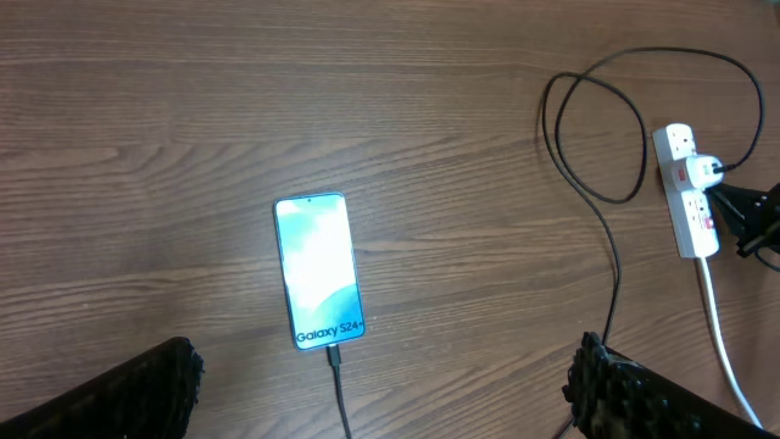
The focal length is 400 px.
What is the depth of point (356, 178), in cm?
45.5
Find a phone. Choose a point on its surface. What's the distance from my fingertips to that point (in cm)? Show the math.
Where the fingertips would meet: pixel (387, 360), depth ≈ 9.5 cm
Phone: pixel (312, 221), depth ≈ 42.4 cm
Ahead = object depth − fingertip depth = 42.4 − 9.5 = 32.9 cm
Right of the fingertips ≈ -8.3 cm
Down from the fingertips ≈ -3.3 cm
Total distance = √(ahead² + right² + down²) = √(32.9² + (-8.3)² + (-3.3)²) = 34.1 cm
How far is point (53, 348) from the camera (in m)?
0.344
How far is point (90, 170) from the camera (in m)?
0.371
